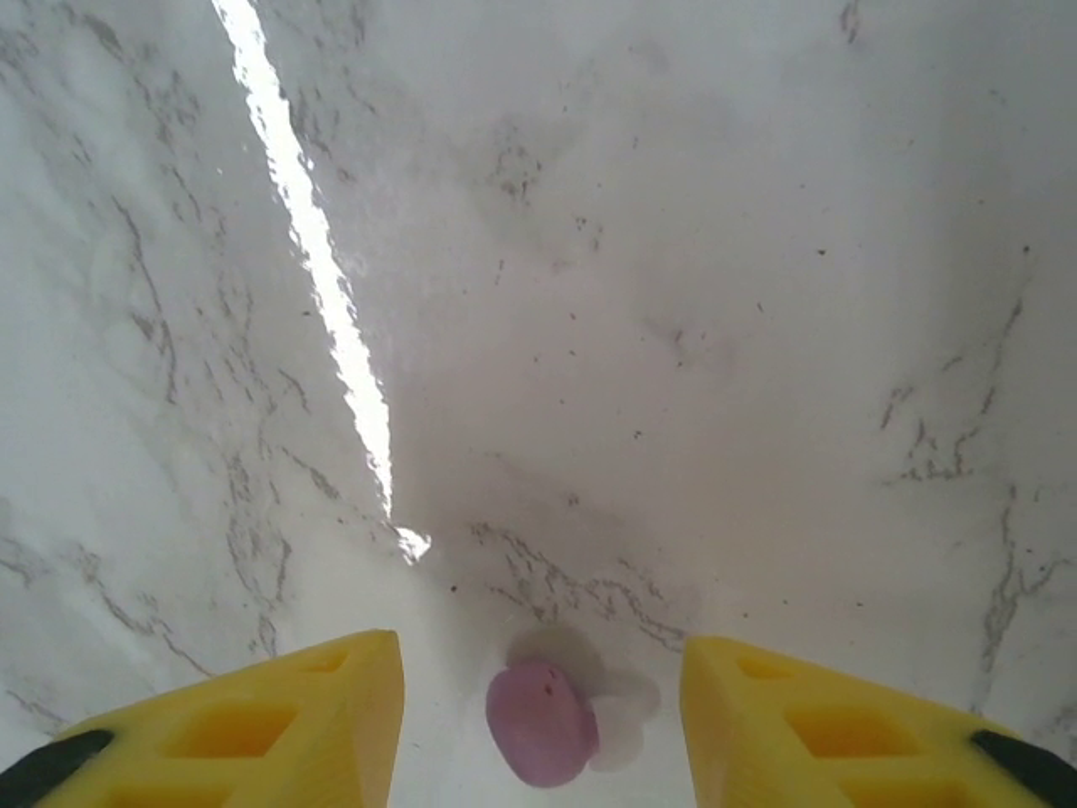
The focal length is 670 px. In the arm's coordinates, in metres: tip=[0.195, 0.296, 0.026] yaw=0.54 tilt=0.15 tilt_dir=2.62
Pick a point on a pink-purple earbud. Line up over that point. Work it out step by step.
Pink-purple earbud: pixel (539, 724)
Going straight down, the gripper lands at: (550, 586)
Error right in the picture ~ -0.001 m
Error up in the picture ~ -0.021 m
Picture right, in the arm's axes = (cos(yaw), sin(yaw)) = (cos(0.54), sin(0.54)) = (0.858, 0.514)
Picture up, in the arm's axes = (-sin(yaw), cos(yaw)) = (-0.514, 0.858)
Move = error right * picture right + error up * picture up = -0.001 * (0.858, 0.514) + (-0.021) * (-0.514, 0.858) = (0.010, -0.019) m
New position = tip + move = (0.195, 0.296) + (0.010, -0.019) = (0.205, 0.277) m
Distance to move = sqrt(0.010**2 + (-0.019)**2) = 0.021 m
Lined up before moving (within 0.02 m)? 0.021 >= 0.02, so no
